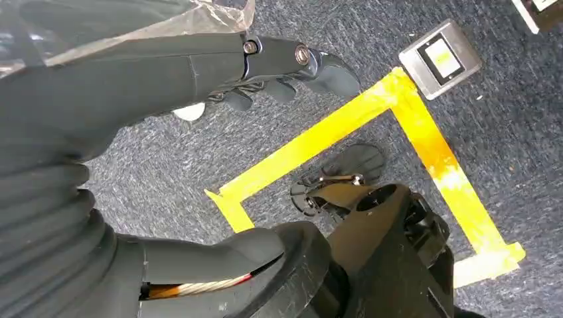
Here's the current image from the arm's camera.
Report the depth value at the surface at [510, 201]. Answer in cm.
Approximately 64.1 cm.
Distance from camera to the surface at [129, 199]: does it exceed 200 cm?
No.
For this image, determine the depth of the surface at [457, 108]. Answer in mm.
Approximately 615 mm.
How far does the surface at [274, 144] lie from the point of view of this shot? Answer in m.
Approximately 0.727 m.
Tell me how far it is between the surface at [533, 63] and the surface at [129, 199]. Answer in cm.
Approximately 107.1 cm.
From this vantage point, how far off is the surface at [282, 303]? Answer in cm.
Approximately 13.6 cm.
